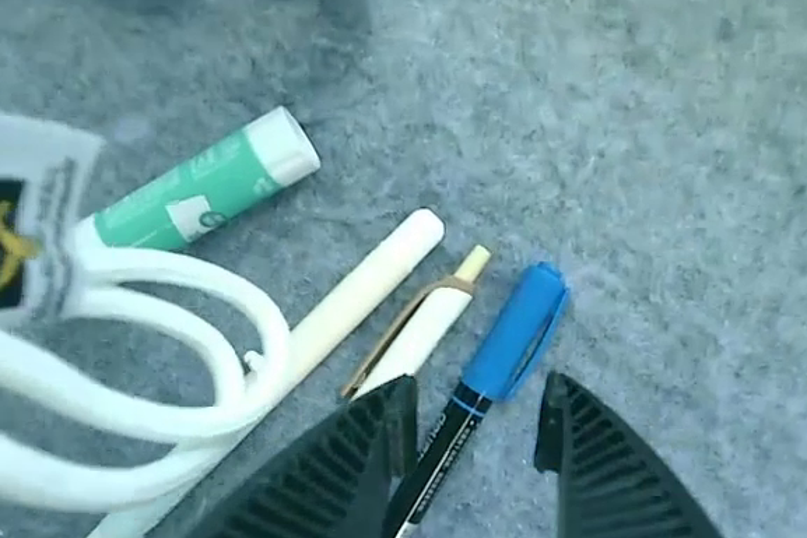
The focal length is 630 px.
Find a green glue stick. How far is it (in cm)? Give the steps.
Position in the image: (196, 194)
Opposite edges: (187, 160), (223, 223)
Apparent size = sqrt((223 - 187)^2 + (223 - 160)^2) = 73 px
True size ≈ 1.9 cm
Depth = focal length * true size / apparent size = 630 * 1.9 / 73 = 16.4 cm
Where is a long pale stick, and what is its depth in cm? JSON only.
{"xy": [344, 306], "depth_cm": 17.5}
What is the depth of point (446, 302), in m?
0.17
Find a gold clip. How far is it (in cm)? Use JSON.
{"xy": [397, 330], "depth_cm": 17.9}
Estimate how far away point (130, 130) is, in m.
0.19
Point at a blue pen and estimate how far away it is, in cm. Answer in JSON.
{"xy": [509, 334], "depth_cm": 17.2}
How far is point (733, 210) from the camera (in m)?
0.18
